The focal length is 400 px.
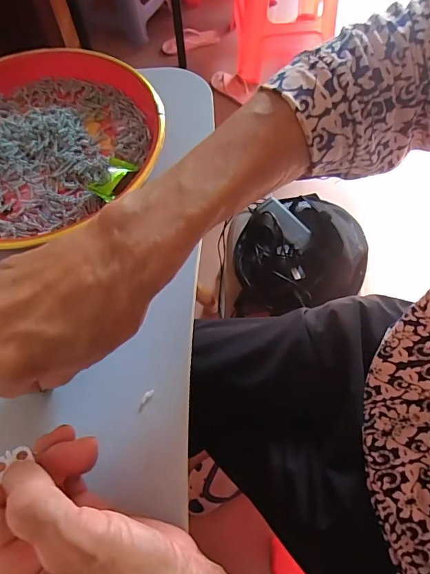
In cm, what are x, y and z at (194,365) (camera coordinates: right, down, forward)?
(-2.2, 8.4, 42.6)

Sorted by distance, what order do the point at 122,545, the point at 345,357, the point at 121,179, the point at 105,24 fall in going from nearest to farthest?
the point at 122,545 < the point at 121,179 < the point at 345,357 < the point at 105,24

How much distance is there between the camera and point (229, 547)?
790 millimetres

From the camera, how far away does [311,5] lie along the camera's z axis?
1792mm

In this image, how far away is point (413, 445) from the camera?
0.31 metres

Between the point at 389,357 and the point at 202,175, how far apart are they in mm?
215

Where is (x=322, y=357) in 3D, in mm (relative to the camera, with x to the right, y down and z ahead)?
(109, 72, 406)

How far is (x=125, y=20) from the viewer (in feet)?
5.50

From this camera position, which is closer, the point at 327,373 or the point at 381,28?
the point at 381,28

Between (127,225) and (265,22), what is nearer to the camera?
(127,225)

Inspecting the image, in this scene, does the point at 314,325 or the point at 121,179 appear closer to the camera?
the point at 121,179

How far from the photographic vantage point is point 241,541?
794 mm

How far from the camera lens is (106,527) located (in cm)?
17.2

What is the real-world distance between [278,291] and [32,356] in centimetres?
55.9

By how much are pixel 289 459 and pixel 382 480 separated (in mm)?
98

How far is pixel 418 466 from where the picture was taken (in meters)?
0.31

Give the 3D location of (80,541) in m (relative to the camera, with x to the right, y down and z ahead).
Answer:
(-0.055, 0.104, 0.163)

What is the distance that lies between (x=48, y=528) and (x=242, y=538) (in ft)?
2.48

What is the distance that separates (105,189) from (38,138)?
10.0 centimetres

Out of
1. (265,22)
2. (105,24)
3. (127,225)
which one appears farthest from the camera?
(105,24)

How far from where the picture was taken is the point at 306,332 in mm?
432

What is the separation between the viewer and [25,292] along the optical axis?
0.643 feet

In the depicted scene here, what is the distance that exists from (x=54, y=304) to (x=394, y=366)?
0.860 feet
